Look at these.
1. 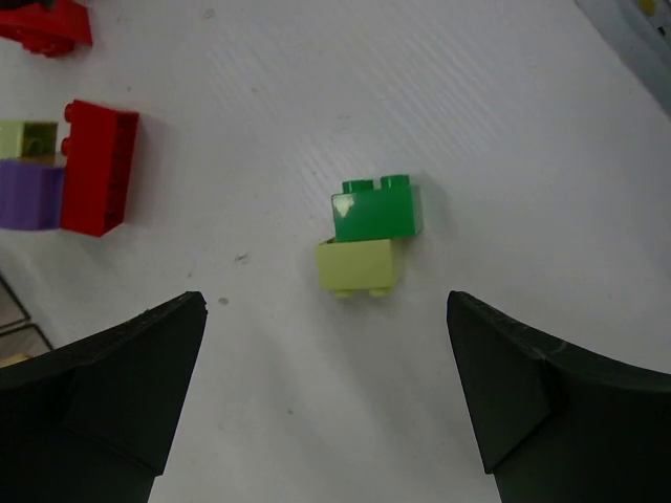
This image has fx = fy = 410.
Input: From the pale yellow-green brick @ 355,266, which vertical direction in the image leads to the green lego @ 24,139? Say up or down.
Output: up
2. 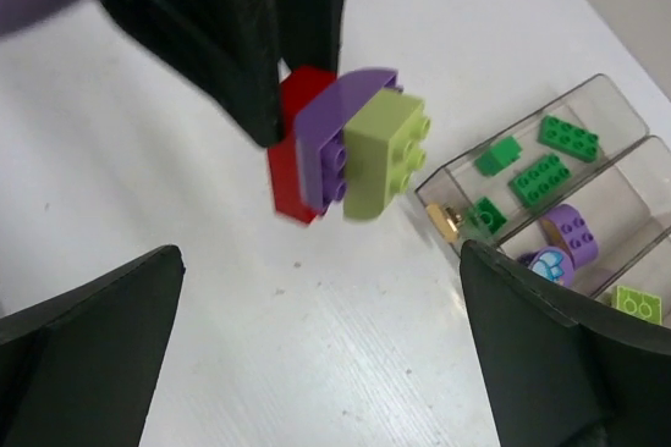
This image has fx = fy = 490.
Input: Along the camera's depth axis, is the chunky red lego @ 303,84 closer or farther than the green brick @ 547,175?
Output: closer
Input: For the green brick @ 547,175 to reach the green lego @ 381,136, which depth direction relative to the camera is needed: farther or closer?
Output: closer
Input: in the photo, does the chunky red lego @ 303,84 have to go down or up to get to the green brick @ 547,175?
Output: down
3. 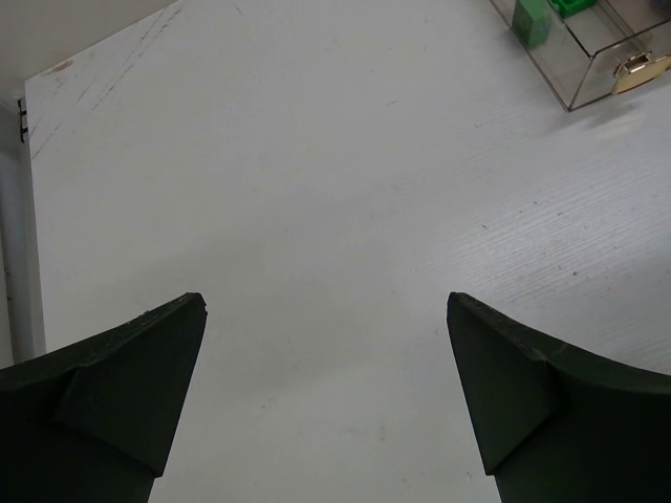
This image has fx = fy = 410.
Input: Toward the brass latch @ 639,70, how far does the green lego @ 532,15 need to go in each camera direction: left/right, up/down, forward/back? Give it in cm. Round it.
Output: 6 to the right, then 7 down, then 4 back
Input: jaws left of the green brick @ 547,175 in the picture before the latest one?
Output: Yes.
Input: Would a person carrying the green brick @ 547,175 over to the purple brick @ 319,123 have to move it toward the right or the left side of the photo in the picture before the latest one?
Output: left
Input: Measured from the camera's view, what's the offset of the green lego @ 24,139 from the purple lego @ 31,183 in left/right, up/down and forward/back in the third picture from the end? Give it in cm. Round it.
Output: 1 to the left, then 2 up, then 0 forward
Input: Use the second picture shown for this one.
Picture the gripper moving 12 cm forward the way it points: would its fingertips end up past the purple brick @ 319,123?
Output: Yes.
